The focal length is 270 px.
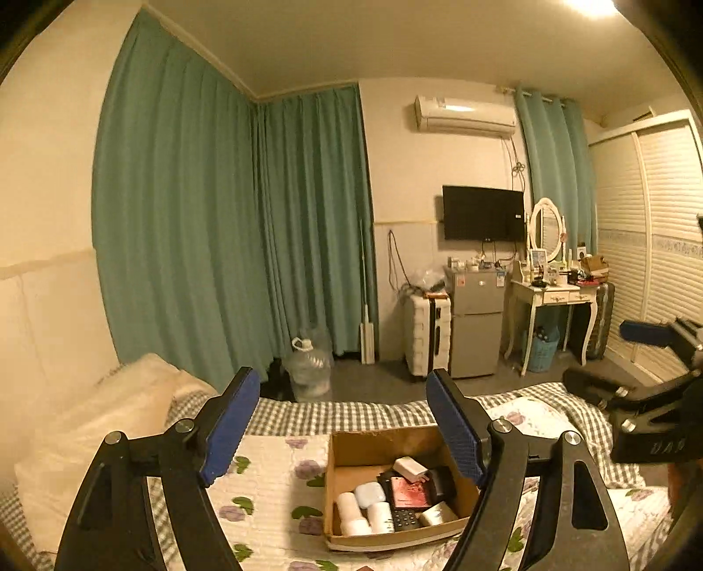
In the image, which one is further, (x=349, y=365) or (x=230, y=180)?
(x=349, y=365)

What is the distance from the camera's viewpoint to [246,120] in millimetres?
1835

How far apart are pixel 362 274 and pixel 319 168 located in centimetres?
95.9

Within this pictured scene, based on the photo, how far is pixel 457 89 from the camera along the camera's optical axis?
1.661 m

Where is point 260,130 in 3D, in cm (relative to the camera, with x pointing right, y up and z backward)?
(-71.0, 150.3, -197.3)

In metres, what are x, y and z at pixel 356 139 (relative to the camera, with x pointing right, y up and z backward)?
(0.130, 1.327, -1.950)

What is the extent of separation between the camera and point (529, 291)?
1605 mm

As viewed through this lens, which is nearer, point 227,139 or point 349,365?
point 227,139

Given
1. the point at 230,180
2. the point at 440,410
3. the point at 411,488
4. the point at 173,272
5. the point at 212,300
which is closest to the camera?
the point at 440,410

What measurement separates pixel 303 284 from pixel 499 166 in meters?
1.988

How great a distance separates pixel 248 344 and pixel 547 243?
2.549 meters

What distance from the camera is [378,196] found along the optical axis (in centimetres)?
203.1

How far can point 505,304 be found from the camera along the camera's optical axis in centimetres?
193.9

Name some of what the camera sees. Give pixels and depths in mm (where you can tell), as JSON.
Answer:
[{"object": "open cardboard box", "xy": [352, 444], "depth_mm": 407}, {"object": "small fridge", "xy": [477, 321], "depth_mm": 1723}, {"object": "pillow", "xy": [110, 417]}, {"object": "white suitcase", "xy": [429, 334], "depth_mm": 1763}, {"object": "white charger", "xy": [409, 468], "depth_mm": 395}, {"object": "black remote", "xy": [404, 518], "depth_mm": 318}]

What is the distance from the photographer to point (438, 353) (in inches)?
70.54

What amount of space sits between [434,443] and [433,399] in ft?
1.313

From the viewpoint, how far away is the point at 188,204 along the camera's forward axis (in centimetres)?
122.0

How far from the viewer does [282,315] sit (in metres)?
2.343
